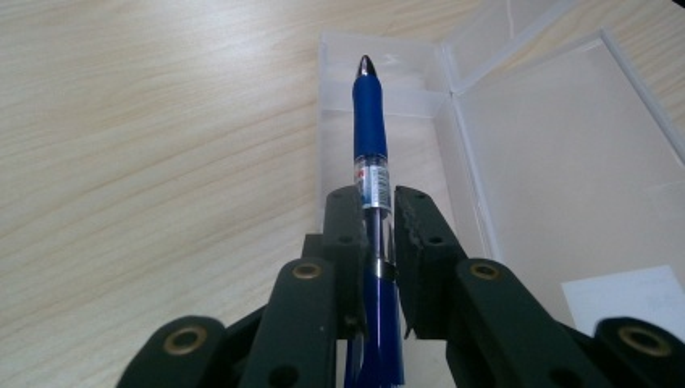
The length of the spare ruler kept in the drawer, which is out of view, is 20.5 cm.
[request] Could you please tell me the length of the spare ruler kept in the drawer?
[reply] The spare ruler is 20.5 cm long.
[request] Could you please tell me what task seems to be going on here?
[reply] The gripper seems to be placing a pen into a box or picking it up from there.
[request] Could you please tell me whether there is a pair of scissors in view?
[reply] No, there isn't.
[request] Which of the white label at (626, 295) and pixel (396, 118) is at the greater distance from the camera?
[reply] pixel (396, 118)
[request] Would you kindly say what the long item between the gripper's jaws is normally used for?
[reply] It is normally used for writing.
